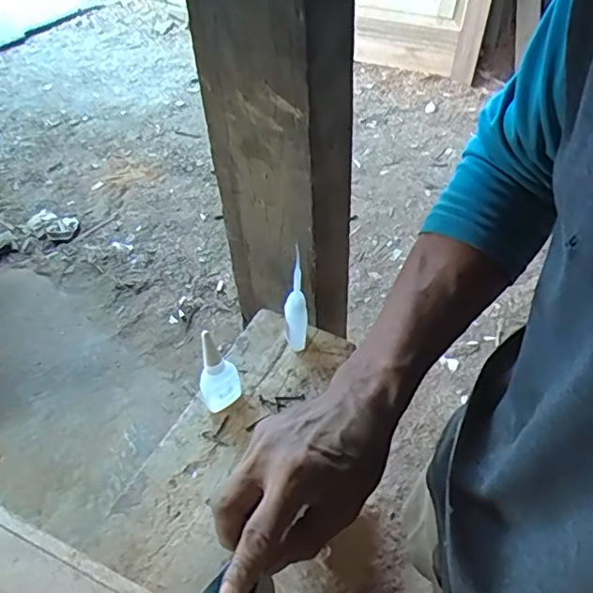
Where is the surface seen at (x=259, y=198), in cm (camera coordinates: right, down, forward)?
(-3.7, -9.7, 56.9)

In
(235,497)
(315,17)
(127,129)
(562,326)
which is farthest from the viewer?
(127,129)

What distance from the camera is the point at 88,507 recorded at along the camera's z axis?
1359mm

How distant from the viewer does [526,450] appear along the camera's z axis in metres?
0.31

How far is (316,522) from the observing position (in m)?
0.36

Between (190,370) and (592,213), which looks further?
(190,370)

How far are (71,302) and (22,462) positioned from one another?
553 mm

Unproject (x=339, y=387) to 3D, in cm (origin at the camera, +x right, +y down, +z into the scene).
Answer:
(3.1, 6.6, 41.6)

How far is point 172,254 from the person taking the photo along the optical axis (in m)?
1.88

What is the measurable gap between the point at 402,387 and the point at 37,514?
127.6 cm

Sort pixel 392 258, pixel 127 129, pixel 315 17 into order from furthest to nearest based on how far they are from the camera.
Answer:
pixel 127 129 → pixel 392 258 → pixel 315 17

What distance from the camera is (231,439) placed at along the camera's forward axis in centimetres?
48.7

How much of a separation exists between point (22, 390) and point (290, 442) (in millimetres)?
1451

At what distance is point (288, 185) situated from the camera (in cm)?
53.7

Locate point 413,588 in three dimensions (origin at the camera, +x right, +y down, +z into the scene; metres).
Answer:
(0.235, 0.588, 1.153)

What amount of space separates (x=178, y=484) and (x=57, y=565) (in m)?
0.11

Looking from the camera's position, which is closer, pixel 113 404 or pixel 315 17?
pixel 315 17

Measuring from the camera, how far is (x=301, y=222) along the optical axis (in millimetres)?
558

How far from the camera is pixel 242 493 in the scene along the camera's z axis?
0.37m

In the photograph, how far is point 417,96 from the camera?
2.60m

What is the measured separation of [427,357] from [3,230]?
2.10 m

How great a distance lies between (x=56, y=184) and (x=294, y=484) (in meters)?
2.29

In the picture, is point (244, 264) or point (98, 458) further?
point (98, 458)
